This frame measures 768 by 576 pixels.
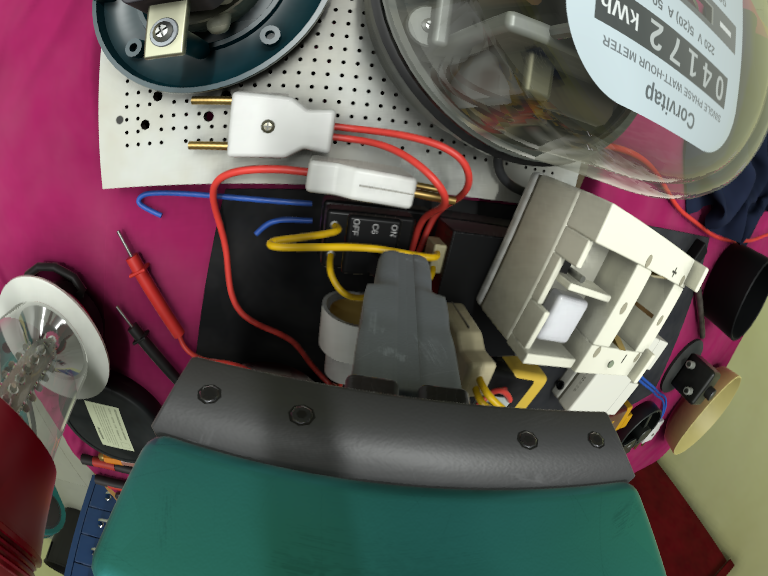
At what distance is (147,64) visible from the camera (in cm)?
10.4

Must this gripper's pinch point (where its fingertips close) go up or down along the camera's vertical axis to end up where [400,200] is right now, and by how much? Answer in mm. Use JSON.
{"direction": "up", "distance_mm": 31}

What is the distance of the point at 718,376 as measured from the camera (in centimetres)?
27.4

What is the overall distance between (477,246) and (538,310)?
0.145ft

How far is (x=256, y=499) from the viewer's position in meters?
0.043

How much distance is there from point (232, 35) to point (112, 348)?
20.0cm

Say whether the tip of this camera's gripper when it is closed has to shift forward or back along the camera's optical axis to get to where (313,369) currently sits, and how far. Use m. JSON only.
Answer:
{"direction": "forward", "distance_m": 0.063}

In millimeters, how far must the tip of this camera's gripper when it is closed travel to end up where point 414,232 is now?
28

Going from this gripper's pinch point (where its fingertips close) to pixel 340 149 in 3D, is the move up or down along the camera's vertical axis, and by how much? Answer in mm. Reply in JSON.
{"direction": "up", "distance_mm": 57}

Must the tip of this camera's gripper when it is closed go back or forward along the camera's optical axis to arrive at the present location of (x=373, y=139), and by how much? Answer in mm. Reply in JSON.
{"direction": "back", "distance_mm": 20}

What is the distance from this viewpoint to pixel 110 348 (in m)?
0.185

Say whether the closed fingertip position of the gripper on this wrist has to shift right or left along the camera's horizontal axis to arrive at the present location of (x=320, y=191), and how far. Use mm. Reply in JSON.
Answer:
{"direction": "left", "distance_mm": 31}

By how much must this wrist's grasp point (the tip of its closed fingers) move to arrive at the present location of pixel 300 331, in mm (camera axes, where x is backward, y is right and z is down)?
(-52, -56, 29)

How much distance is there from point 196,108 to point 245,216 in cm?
6.0

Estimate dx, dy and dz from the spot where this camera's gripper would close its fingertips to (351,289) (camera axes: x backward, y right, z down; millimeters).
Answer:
(-45, -25, 4)

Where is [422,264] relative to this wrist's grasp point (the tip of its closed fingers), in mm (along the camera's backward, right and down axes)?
(15, 8, -6)

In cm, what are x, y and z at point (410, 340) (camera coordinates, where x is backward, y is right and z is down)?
(-9.8, 0.7, 1.5)

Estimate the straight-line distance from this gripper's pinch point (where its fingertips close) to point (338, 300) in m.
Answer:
0.051

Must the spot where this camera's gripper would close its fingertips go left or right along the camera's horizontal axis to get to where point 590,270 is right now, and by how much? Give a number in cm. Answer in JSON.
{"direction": "right", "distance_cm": 7.9}

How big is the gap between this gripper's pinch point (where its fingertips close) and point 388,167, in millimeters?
49
